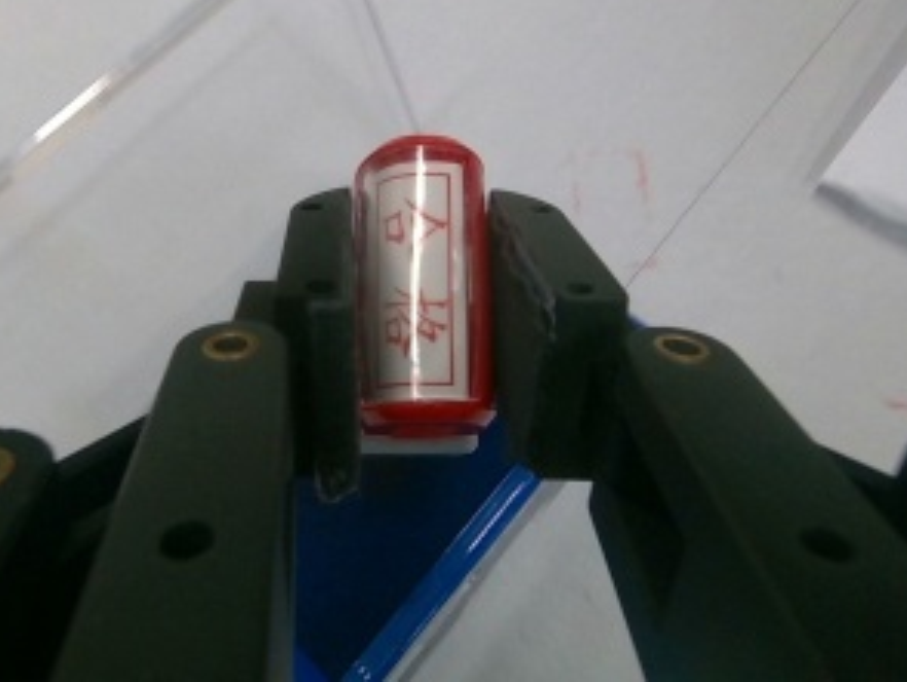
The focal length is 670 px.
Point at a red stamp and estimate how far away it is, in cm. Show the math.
Position in the image: (421, 288)
Endpoints: (417, 136), (427, 445)
Apparent size = √((427 - 417)² + (445 - 136)²) = 309 px
Actual size ≈ 5.0 cm
Distance from the camera = focal length × actual size / apparent size = 670 × 5.0 / 309 = 10.8 cm
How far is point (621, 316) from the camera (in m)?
0.082
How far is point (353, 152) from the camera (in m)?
0.233
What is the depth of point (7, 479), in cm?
6.1
